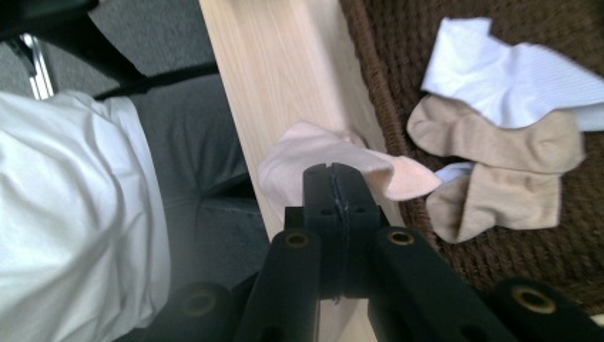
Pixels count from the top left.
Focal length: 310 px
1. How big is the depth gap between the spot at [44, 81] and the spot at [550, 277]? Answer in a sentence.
The gap is 34.3 in.
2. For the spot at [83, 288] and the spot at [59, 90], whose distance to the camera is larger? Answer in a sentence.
That's the spot at [59, 90].
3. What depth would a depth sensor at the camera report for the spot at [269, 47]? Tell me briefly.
Around 14.6 in.
